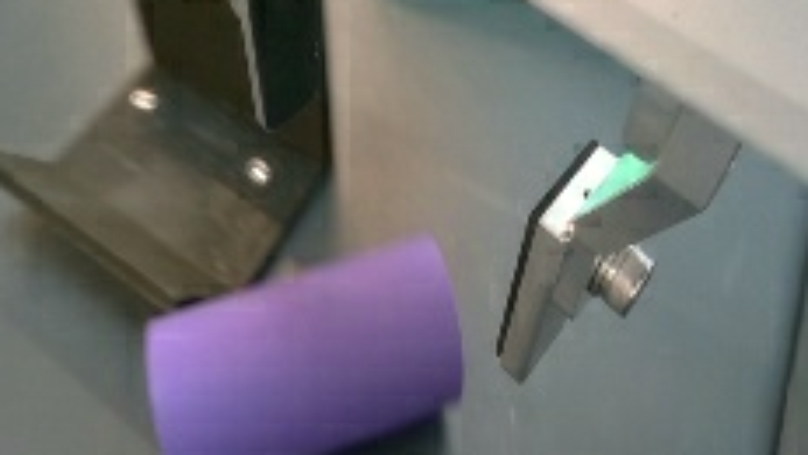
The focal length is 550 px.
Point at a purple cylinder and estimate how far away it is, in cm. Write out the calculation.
Location: (253, 383)
Endpoints: (155, 416), (457, 315)
Span in pixels = sqrt((457 - 155)**2 + (416 - 315)**2) = 318 px
Actual span ~ 9.9 cm
Depth = focal length * actual span / span in pixels = 550 * 9.9 / 318 = 17.1 cm
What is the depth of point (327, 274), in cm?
18.6
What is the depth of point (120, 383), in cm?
22.4
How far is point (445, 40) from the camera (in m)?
0.316
